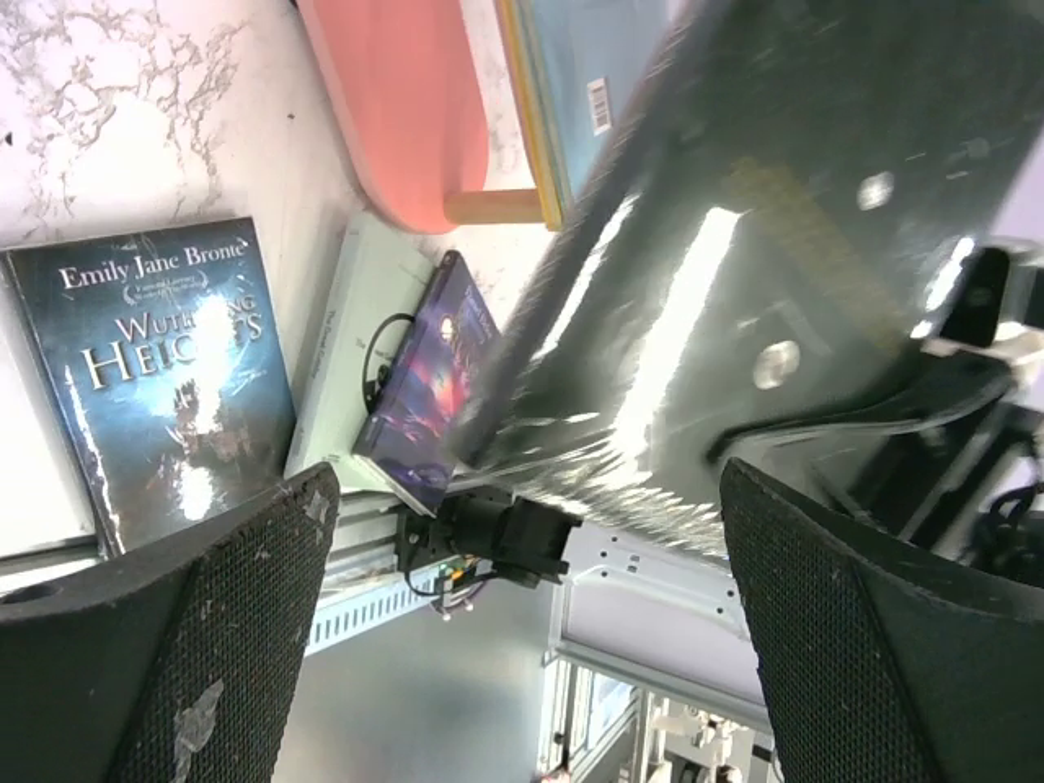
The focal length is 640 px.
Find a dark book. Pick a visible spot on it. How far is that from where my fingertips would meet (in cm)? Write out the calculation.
Where the fingertips would meet: pixel (524, 474), depth ≈ 14.9 cm
Dark book: pixel (150, 325), depth ≈ 38.7 cm
Forward = object depth − fingertip depth = 38.7 − 14.9 = 23.8 cm
Right of the fingertips ≈ -23.1 cm
Down from the fingertips ≈ -6.1 cm
Total distance = √(forward² + right² + down²) = √(23.8² + (-23.1)² + (-6.1)²) = 33.7 cm
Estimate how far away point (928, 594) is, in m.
0.074
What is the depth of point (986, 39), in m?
0.185
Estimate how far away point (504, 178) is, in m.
0.726
